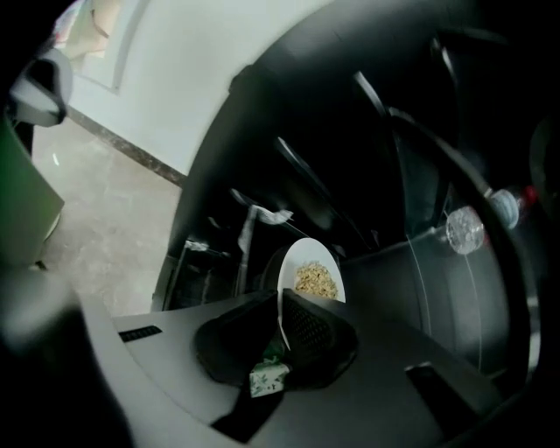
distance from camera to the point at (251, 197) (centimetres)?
About 13.6 cm.
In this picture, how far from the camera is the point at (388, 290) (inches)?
Estimated at 6.9 in.
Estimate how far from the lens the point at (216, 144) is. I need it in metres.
0.093 m.
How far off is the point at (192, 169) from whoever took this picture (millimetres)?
I'd estimate 113 mm.
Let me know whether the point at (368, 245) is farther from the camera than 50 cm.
No.
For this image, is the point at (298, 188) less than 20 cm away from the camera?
Yes.
